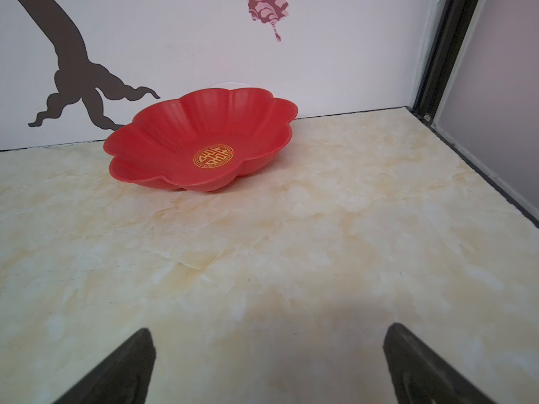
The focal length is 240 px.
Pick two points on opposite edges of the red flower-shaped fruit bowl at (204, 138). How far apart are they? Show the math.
Real size ≈ 23.4 cm
Edges: (109, 169), (297, 112)
Apparent size = √((297 − 109)² + (169 − 112)²) = 196 px
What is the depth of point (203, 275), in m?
0.22
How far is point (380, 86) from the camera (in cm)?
44.0
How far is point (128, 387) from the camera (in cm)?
7.9
